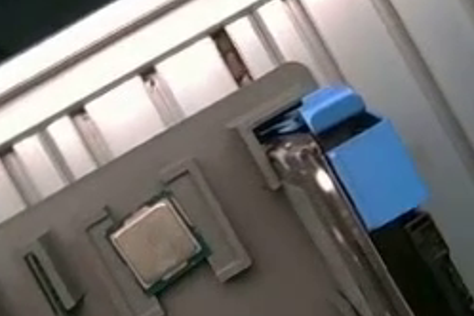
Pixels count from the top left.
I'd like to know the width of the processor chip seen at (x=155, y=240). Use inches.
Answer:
~1.3 in.
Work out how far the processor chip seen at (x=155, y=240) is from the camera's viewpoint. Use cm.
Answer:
~35.1 cm.
